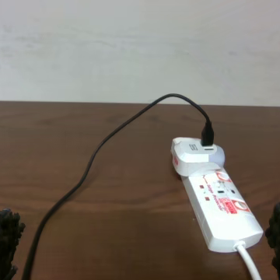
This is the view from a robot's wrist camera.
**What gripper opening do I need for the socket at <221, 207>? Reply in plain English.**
The width across the socket at <221, 207> works out to 6.6 cm.

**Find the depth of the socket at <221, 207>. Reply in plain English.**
Seen from the camera, the socket at <221, 207> lies at a depth of 30.2 cm.

